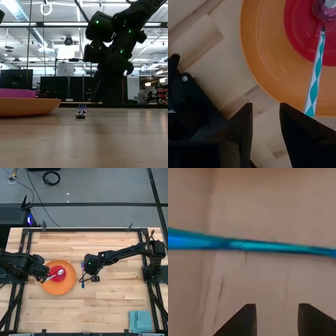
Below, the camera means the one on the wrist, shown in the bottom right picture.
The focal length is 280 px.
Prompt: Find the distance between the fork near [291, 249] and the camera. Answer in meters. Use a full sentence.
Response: The fork near [291, 249] sits 0.135 m from the camera.

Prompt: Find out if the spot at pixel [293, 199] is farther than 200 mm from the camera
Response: no

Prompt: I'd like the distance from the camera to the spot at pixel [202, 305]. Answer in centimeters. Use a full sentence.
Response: The distance between the lens and the spot at pixel [202, 305] is 13.5 cm.

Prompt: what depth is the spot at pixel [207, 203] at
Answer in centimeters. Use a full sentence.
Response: Looking through the camera, the spot at pixel [207, 203] is about 14.4 cm away.

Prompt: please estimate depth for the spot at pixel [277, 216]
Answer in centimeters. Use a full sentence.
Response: The spot at pixel [277, 216] sits 14.1 cm from the camera.

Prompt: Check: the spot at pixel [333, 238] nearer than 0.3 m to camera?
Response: yes

